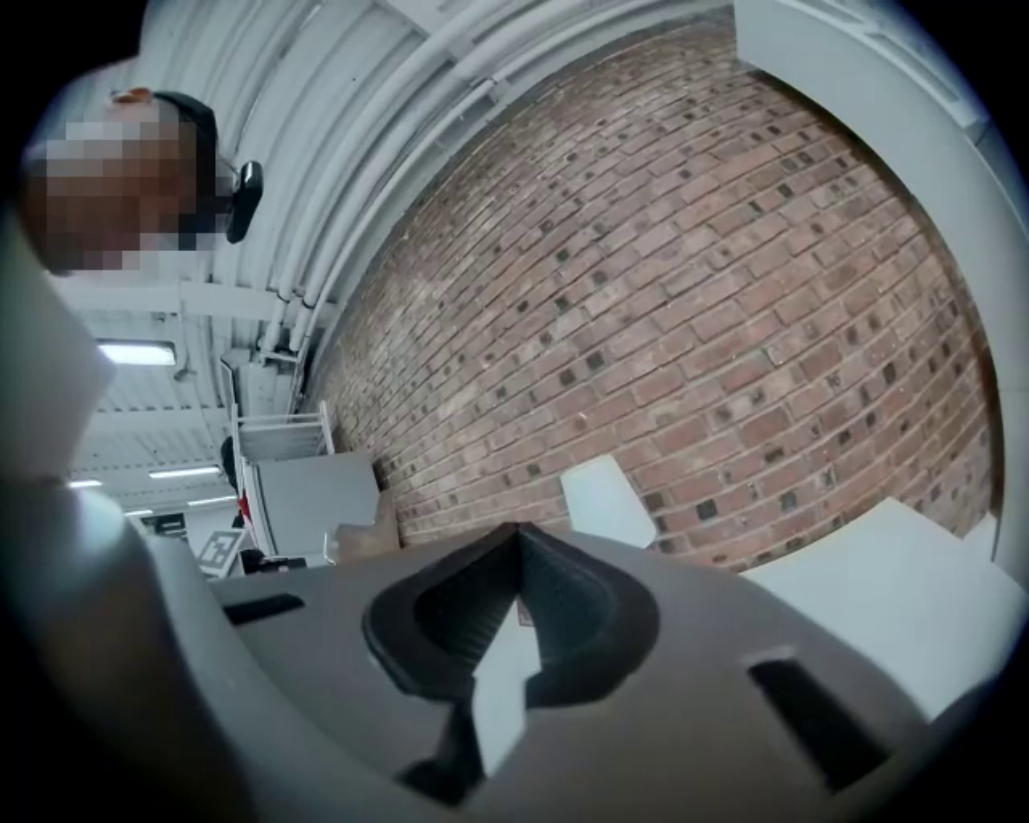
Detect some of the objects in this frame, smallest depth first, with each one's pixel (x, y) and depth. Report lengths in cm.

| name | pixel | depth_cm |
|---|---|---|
| white panel | [602, 500] | 40.4 |
| white pipe | [341, 238] | 93.7 |

